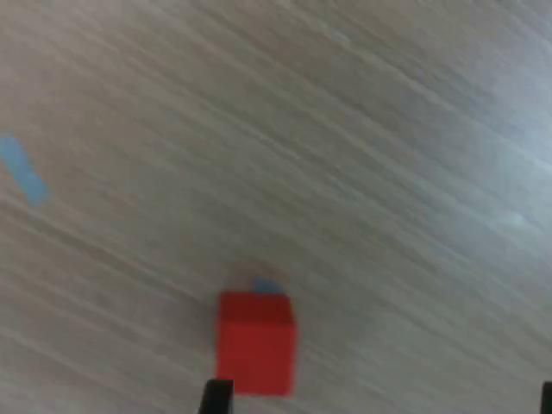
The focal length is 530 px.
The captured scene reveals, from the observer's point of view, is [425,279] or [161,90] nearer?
[161,90]

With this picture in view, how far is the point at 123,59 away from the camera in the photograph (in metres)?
0.175

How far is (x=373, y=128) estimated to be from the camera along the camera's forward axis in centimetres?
18.5

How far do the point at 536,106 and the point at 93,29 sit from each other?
153mm

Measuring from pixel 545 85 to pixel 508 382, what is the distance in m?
0.114

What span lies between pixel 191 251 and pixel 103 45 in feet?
0.246

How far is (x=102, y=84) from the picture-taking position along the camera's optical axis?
0.176 metres

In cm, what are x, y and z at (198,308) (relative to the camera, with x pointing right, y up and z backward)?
(-2.8, -3.7, -19.4)

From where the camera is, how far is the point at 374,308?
0.199m

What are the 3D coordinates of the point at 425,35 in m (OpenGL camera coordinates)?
(0.051, 0.059, -0.180)

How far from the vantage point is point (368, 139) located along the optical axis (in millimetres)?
186

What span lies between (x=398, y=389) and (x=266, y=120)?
0.115m

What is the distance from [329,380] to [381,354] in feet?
0.074

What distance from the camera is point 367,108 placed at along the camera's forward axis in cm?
18.3

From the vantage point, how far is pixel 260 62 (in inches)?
7.00

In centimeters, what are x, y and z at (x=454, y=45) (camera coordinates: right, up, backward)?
(6.1, 5.6, -18.1)

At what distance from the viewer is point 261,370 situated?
0.173 metres

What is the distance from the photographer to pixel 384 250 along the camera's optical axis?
194 millimetres
